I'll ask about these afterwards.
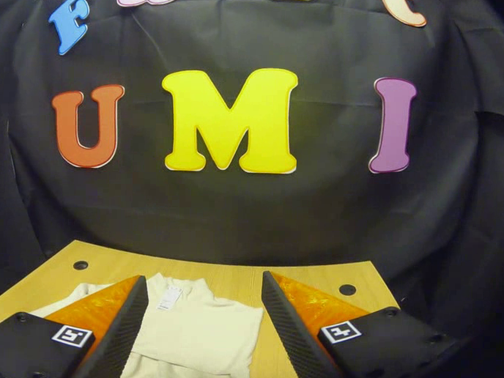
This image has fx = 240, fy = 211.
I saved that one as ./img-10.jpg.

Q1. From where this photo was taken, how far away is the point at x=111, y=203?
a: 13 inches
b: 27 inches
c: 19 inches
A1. b

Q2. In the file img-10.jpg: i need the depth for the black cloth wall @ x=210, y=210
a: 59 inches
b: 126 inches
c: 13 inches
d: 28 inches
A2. d

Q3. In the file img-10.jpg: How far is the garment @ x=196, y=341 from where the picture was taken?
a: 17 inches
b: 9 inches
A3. a

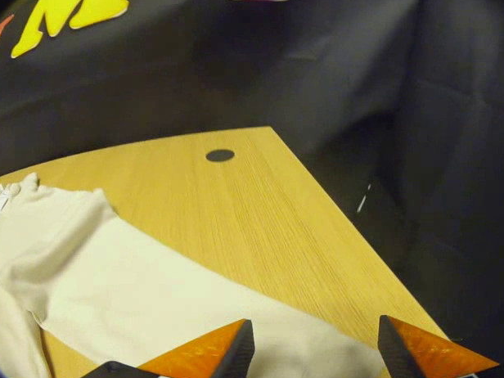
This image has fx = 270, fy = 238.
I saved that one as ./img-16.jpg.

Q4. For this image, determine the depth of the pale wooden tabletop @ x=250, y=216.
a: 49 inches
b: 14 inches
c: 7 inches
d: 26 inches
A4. b

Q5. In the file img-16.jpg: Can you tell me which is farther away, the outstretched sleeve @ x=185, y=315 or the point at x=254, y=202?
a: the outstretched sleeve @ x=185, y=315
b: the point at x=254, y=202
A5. b

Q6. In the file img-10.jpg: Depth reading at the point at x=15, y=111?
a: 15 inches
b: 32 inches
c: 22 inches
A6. c

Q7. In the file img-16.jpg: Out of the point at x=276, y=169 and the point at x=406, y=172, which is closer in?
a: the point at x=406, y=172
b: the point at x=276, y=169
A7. b

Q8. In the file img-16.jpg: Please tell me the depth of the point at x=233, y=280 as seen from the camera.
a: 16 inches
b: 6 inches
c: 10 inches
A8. c

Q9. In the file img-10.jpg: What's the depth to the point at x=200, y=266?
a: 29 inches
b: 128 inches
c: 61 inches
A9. a

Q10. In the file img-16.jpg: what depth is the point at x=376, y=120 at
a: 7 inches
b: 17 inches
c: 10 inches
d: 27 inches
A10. d

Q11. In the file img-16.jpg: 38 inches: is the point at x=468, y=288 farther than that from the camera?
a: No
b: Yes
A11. a

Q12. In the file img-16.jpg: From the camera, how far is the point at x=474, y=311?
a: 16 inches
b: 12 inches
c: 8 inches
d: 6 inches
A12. a

